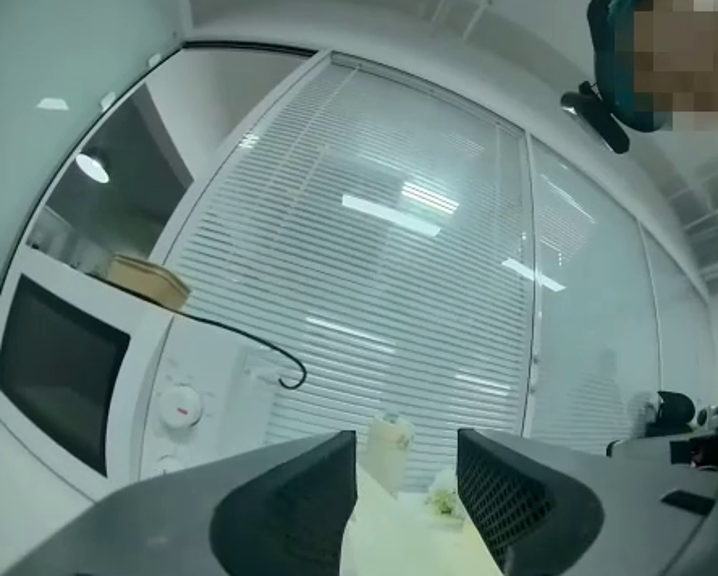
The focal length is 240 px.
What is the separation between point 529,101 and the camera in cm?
113.0

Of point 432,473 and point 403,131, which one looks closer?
point 432,473

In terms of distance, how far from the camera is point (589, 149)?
110.1 centimetres

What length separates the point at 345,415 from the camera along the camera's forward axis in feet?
1.72

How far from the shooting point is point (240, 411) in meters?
0.26

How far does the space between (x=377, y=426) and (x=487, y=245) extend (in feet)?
2.14

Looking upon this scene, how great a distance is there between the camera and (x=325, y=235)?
66.5 centimetres

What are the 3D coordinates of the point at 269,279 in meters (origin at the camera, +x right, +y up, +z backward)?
(-0.222, 0.024, -0.607)

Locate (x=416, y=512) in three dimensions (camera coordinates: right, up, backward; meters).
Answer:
(0.094, -0.442, -0.358)

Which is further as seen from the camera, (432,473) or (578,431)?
(578,431)

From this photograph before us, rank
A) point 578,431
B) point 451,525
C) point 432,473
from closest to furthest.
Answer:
1. point 451,525
2. point 432,473
3. point 578,431

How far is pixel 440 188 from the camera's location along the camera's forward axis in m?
0.78

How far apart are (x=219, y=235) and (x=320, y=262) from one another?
0.932 ft

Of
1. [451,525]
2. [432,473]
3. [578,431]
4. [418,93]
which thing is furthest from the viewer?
[418,93]

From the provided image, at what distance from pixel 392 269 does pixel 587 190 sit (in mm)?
1310

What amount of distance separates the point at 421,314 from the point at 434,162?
0.58m

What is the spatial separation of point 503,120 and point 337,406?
4.748 ft

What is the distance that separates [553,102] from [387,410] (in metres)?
2.26

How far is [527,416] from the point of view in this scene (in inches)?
21.17

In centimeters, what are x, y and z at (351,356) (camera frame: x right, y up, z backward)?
(-2.0, -16.3, -57.2)

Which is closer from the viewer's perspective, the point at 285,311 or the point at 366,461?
the point at 366,461

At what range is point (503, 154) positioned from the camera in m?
0.92

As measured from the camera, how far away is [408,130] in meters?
0.86
